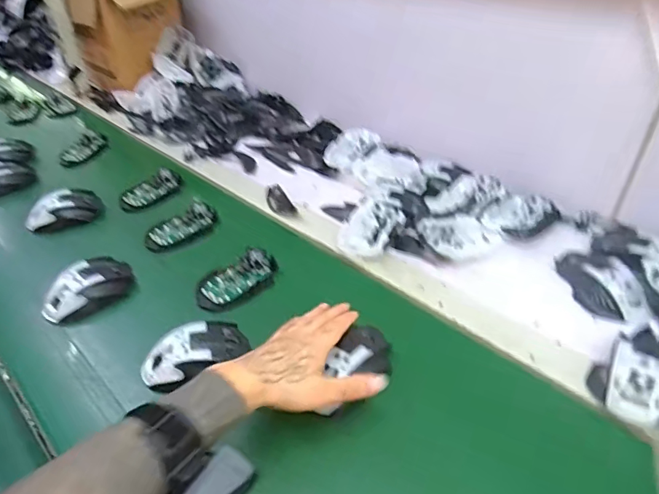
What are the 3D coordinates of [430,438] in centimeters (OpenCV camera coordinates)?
(8.5, 16.3, 42.2)

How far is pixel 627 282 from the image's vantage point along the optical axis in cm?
59.3

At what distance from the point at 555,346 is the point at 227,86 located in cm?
82.5

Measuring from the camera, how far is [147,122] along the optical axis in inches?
40.59

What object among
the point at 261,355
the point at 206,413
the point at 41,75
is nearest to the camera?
the point at 206,413

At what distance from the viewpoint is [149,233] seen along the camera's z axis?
2.327 ft

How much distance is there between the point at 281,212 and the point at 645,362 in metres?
0.49

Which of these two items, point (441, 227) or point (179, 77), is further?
point (179, 77)

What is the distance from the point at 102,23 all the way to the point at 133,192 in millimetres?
469

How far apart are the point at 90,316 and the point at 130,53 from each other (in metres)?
0.74

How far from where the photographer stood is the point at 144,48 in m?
1.09

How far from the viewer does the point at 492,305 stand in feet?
1.98

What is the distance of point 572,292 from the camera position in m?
0.62

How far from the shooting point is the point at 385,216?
70.5 centimetres

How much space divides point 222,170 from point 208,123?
0.18 metres

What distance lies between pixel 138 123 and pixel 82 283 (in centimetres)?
56.2

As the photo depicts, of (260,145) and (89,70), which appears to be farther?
(89,70)

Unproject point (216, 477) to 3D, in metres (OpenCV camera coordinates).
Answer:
(-0.083, 0.168, 0.350)

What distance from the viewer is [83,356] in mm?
550

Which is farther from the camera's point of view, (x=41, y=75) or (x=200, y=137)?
(x=41, y=75)

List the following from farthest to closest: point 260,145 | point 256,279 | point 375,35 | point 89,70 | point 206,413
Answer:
point 89,70
point 375,35
point 260,145
point 256,279
point 206,413

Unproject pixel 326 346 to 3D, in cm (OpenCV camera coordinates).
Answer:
(-0.3, 9.6, 46.8)

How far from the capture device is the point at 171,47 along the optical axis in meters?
1.12
